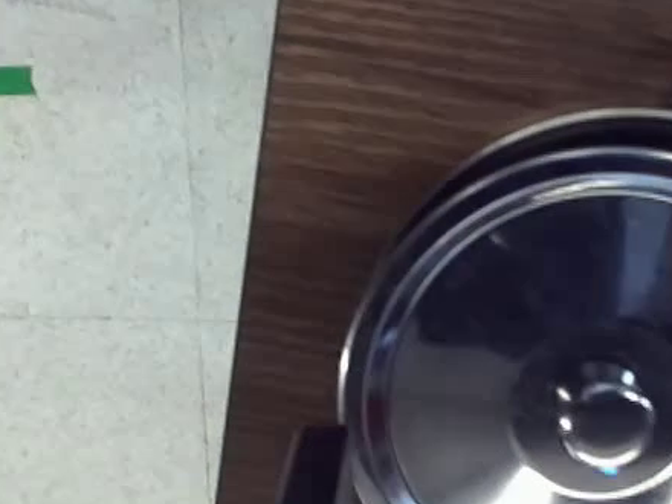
range to the lid at x=487, y=355: 17.4 cm
which nearer the point at x=469, y=12 vs the point at x=487, y=356: the point at x=487, y=356
lens-to-point at x=515, y=292 distance: 17.1 cm
nearer to lens (the point at x=139, y=445 / the point at x=283, y=104): the point at x=283, y=104
depth to the point at x=139, y=197: 96.2 cm
